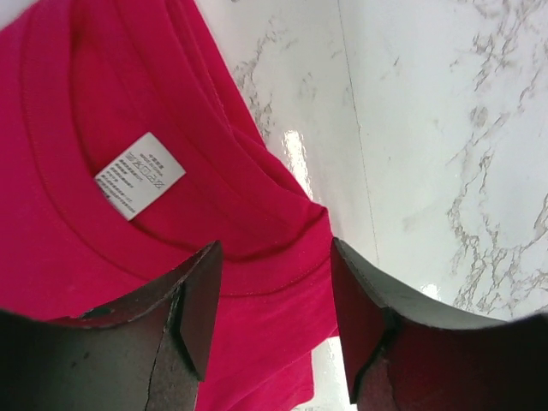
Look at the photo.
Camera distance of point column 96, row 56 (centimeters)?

13.4 centimeters

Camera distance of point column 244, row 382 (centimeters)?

19.0 centimeters

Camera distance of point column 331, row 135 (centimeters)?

19.2 centimeters

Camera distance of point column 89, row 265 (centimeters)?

15.8 centimeters

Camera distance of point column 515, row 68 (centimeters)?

20.4 centimeters

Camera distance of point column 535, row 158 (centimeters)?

22.7 centimeters

